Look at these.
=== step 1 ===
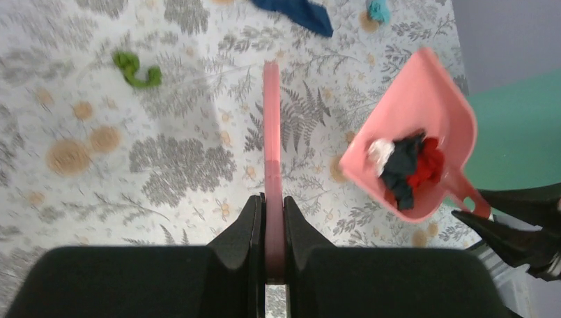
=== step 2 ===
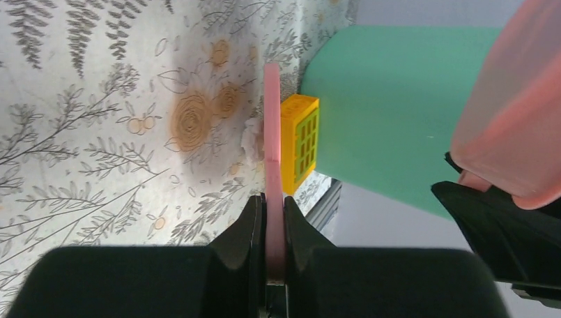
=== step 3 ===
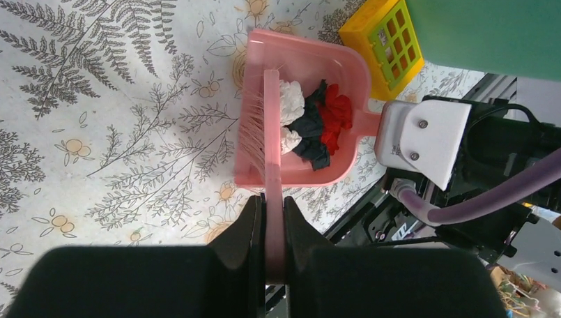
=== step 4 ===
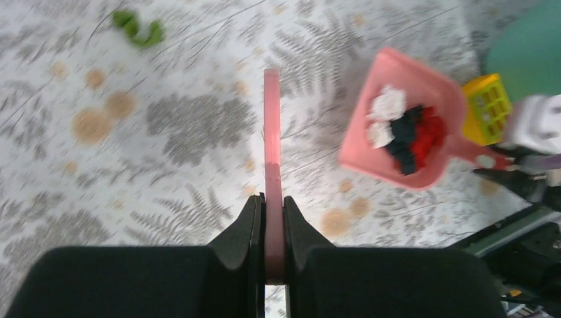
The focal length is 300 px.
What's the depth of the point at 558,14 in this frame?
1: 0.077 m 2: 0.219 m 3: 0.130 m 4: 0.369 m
4
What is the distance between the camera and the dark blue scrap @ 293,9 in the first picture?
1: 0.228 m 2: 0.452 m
2
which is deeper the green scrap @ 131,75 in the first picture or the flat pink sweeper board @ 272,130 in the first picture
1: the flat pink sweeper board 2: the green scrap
2
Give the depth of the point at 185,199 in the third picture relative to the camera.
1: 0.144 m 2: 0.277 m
2
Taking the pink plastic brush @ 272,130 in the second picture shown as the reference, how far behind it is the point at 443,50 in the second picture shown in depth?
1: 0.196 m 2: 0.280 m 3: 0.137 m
3
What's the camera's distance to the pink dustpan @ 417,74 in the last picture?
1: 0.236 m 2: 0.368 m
2
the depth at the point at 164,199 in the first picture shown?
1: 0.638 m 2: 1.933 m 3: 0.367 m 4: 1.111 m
3
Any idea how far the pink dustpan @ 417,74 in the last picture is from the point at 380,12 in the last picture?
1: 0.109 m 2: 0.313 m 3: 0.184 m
1
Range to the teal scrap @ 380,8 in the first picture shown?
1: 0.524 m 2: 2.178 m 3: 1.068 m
1
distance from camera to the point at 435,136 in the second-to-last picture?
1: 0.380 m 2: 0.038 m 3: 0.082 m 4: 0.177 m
4
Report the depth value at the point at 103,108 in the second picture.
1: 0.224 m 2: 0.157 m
2
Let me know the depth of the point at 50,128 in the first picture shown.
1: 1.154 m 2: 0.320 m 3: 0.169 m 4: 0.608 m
2
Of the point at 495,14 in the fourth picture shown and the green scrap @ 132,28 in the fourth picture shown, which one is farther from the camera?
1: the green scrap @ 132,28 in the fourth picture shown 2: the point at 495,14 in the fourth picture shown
2
